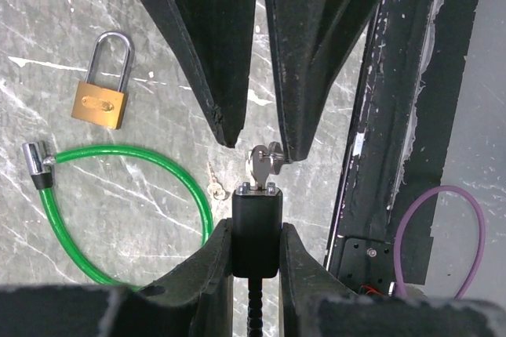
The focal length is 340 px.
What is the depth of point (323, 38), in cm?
9.5
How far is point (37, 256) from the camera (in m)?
0.439
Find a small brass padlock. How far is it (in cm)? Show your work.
Location: (100, 101)
Endpoints: (95, 123), (115, 31)
Size in pixels = √((115 - 95)² + (123 - 31)²) = 94 px
True size ≈ 11.6 cm
Depth = focal length · true size / size in pixels = 340 · 11.6 / 94 = 42.0 cm
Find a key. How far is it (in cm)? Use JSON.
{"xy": [217, 192], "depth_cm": 43.1}
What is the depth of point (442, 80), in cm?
41.8
